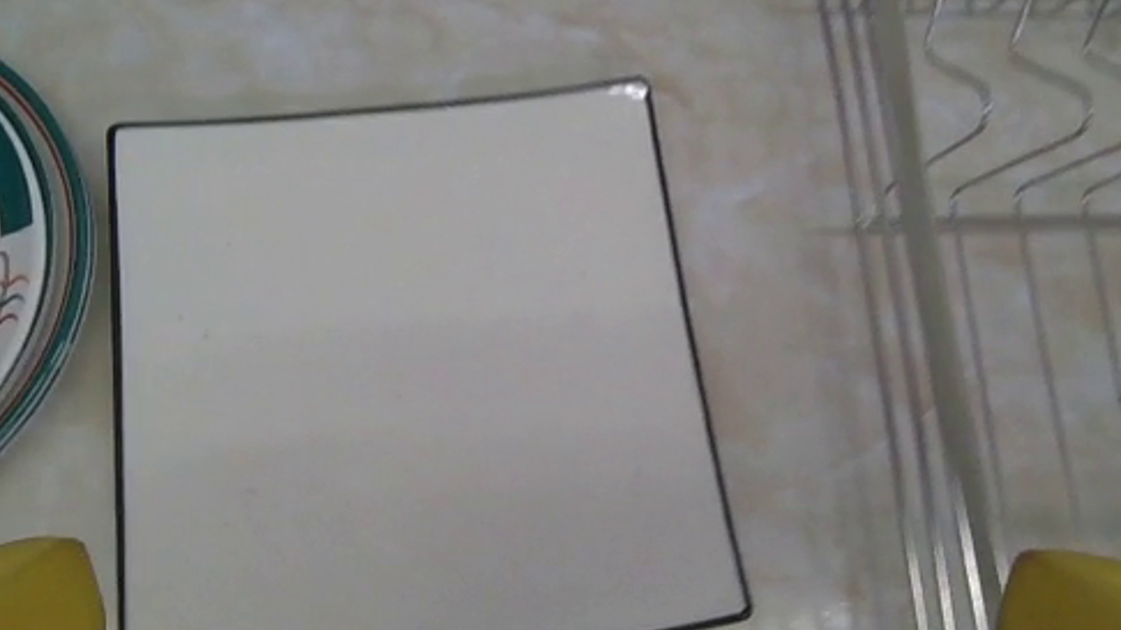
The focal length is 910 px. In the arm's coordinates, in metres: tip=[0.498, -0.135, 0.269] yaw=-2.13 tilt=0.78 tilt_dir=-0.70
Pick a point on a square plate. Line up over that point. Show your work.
Square plate: pixel (409, 391)
Going straight down, the gripper lands at: (451, 562)
Offset right in the image ≈ -0.019 m
Offset up in the image ≈ 0.064 m
Image right, in the arm's axes = (cos(yaw), sin(yaw)) = (cos(-2.13), sin(-2.13)) = (-0.531, -0.848)
Image up, in the arm's axes = (-sin(yaw), cos(yaw)) = (0.848, -0.531)
Move = offset right · image right + offset up · image up = -0.019 · (-0.531, -0.848) + 0.064 · (0.848, -0.531) = (0.064, -0.018) m
New position = tip + move = (0.498, -0.135) + (0.064, -0.018) = (0.562, -0.153) m
Distance to move = √(0.064² + (-0.018)²) = 0.066 m
Lined up already (within 0.02 m)? 0.066 ≥ 0.02, so no
